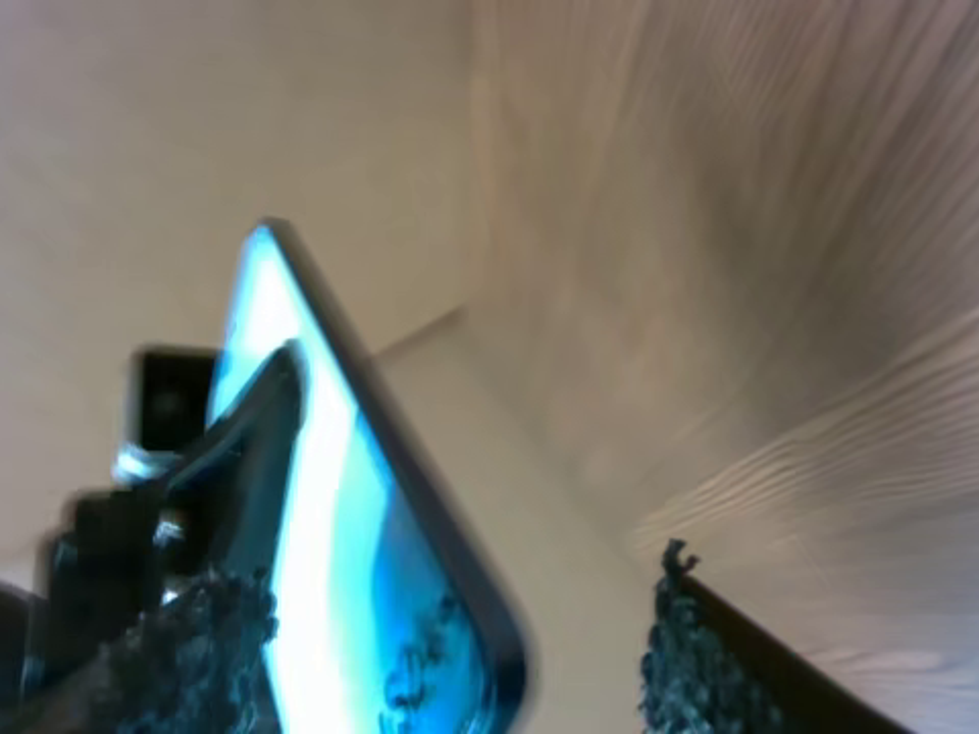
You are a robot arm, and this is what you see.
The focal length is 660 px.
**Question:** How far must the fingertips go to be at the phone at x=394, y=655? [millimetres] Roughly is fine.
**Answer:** 19 millimeters

